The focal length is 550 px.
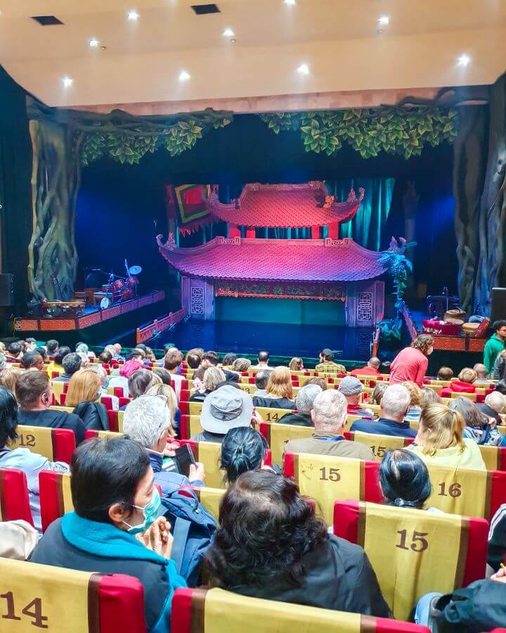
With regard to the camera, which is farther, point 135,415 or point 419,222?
point 419,222

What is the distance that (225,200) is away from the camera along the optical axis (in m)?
15.7

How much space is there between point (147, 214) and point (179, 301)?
2804 millimetres

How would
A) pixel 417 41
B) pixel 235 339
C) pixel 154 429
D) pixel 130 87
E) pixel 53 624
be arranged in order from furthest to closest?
pixel 235 339
pixel 130 87
pixel 417 41
pixel 154 429
pixel 53 624

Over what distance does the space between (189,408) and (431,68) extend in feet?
27.0

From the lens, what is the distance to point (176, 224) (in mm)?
15984

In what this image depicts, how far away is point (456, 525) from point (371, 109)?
9913mm

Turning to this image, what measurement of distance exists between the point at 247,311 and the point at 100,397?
11.8 meters

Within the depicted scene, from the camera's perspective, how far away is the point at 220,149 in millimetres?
11086

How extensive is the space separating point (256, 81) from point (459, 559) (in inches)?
392

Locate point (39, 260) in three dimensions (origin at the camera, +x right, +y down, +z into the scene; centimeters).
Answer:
(-462, -121, 1187)

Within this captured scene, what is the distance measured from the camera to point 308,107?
1054 centimetres

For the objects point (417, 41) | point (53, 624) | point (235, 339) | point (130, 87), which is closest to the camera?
point (53, 624)

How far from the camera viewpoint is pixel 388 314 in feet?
47.2

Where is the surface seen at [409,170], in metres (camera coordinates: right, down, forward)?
(3.11, -2.90, 10.95)

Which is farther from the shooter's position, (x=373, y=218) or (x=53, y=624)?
(x=373, y=218)

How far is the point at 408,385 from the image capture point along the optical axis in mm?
3908

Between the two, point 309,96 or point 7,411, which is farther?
point 309,96

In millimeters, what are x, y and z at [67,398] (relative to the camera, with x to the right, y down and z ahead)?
(-1167, 516, 3467)

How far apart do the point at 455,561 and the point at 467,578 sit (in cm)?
9

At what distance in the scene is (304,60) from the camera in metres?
9.73

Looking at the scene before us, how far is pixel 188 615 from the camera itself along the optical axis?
1.19 meters

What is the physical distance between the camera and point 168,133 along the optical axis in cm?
1127
